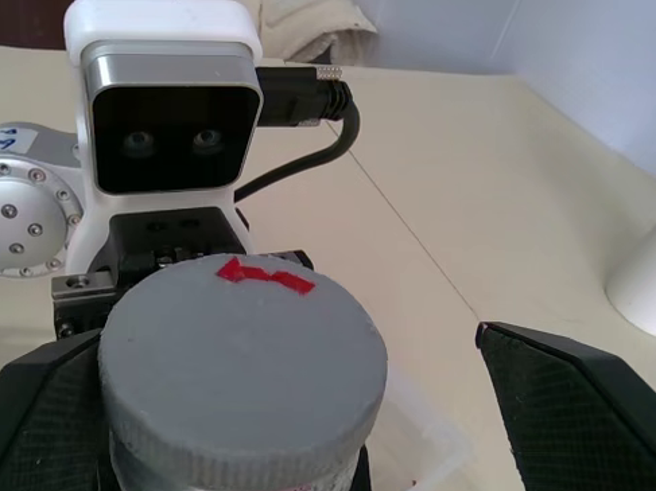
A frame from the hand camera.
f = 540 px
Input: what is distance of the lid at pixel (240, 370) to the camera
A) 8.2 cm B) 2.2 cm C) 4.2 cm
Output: A
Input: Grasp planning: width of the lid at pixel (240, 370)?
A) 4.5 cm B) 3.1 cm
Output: A
